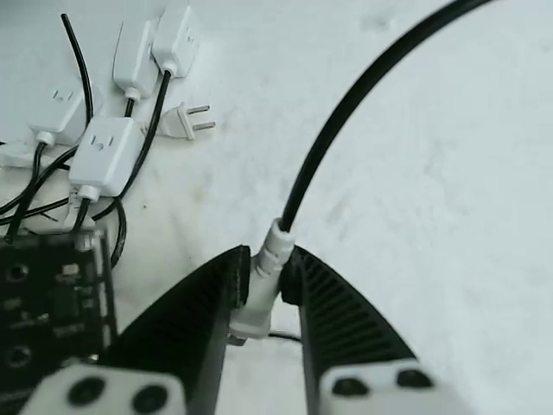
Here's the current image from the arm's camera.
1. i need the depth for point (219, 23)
The camera is 11.6 inches from point (219, 23).
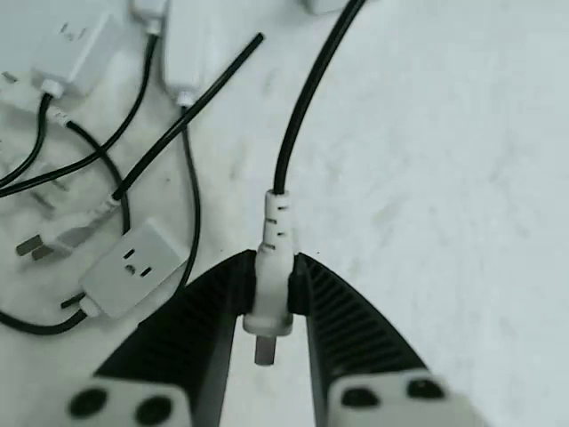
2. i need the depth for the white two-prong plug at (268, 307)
The camera is 5.2 inches from the white two-prong plug at (268, 307).
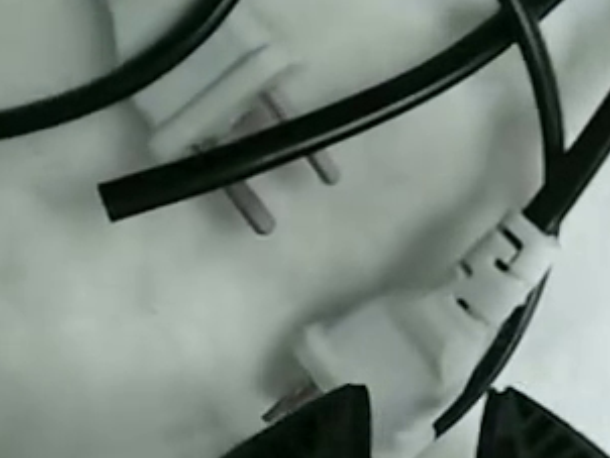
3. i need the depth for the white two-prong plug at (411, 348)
The camera is 5.1 inches from the white two-prong plug at (411, 348).
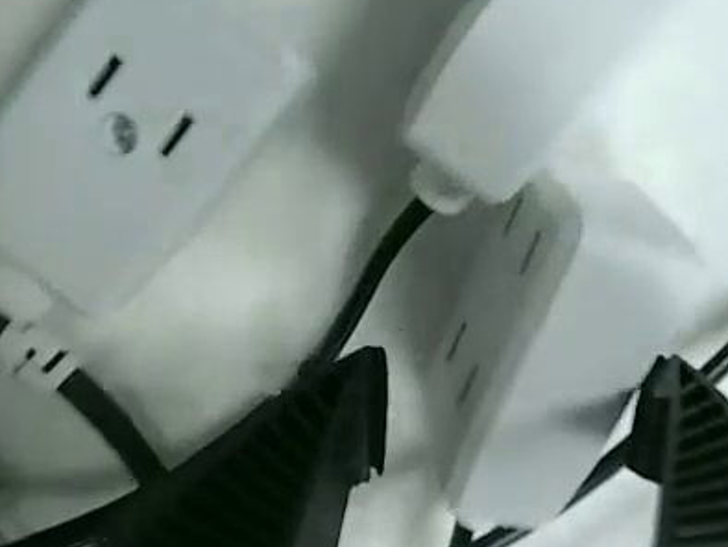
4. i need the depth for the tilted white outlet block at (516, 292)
The camera is 4.5 inches from the tilted white outlet block at (516, 292).
